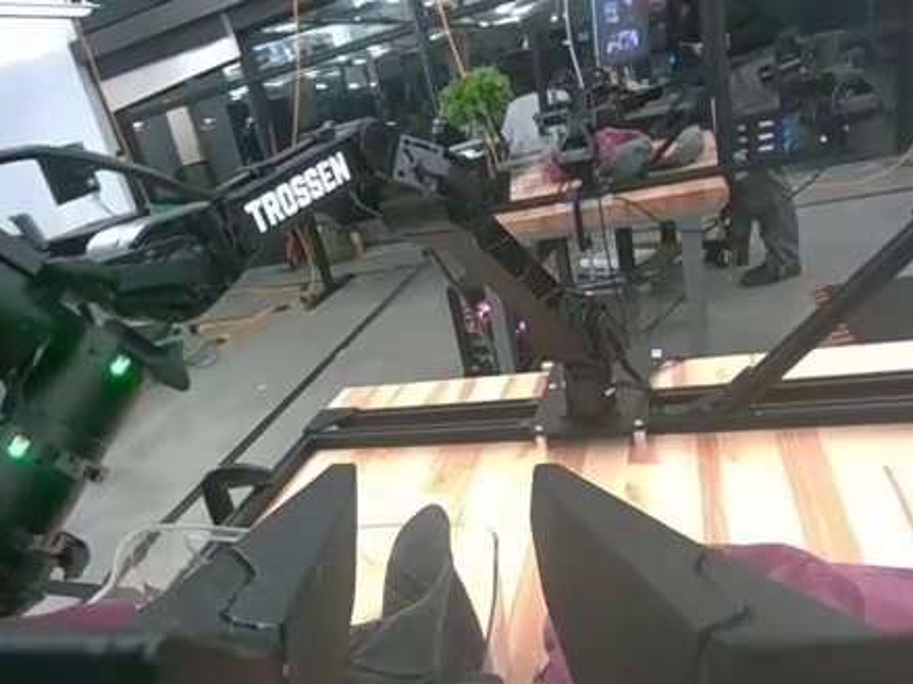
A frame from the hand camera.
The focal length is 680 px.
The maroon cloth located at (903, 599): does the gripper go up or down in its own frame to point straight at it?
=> Down
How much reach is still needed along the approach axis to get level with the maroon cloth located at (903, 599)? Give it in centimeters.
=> Approx. 24.6 cm
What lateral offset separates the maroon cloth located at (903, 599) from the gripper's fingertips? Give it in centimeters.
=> Right 30.9 cm
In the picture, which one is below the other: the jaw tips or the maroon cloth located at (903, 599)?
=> The maroon cloth located at (903, 599)
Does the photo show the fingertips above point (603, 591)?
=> Yes
